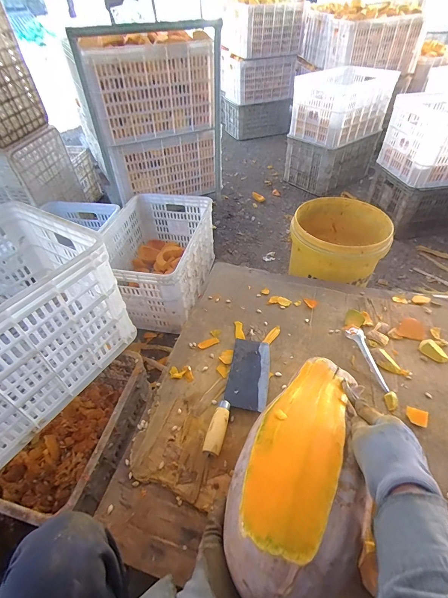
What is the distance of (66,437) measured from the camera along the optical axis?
0.683m

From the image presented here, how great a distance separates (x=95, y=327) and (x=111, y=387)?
0.305 meters

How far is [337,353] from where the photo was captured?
0.664m

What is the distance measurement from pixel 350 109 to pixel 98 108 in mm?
1295

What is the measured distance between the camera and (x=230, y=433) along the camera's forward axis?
0.550 metres

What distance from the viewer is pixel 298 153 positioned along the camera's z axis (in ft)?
6.424

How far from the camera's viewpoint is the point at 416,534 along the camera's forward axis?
0.911 feet

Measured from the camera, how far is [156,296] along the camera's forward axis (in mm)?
1020

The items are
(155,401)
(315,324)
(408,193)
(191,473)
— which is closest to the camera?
(191,473)

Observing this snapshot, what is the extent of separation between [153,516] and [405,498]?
366 millimetres

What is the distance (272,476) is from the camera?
348mm

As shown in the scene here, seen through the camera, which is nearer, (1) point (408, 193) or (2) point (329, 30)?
(1) point (408, 193)

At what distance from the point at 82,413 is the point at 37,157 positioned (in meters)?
2.376

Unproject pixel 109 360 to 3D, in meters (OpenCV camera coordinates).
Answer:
(-0.275, 0.147, 0.706)

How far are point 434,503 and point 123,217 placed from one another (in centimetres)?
149.2

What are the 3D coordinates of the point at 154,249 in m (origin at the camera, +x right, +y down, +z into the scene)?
(-0.358, -0.257, 1.522)

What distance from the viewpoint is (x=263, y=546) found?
1.013 feet

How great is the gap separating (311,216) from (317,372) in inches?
29.12

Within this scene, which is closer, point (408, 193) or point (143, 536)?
point (143, 536)

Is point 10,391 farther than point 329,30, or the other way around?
point 329,30

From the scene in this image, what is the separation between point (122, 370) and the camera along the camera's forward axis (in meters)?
0.795

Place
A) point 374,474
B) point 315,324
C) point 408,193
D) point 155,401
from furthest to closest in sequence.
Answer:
1. point 408,193
2. point 315,324
3. point 155,401
4. point 374,474

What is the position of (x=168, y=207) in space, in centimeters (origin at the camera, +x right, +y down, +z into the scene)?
(-28.0, -46.4, 149.2)
